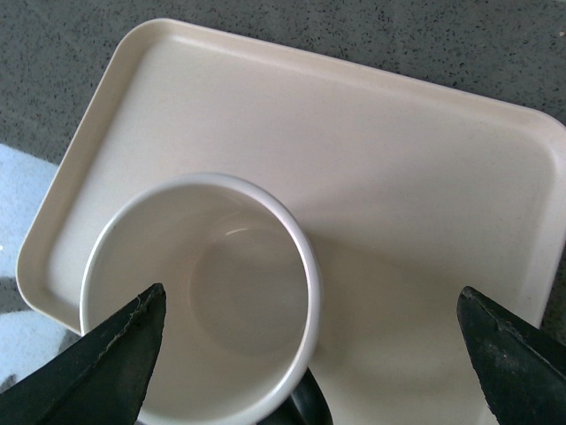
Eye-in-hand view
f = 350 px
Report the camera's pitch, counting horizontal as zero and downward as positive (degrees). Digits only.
74
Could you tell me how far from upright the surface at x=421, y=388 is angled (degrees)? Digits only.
89
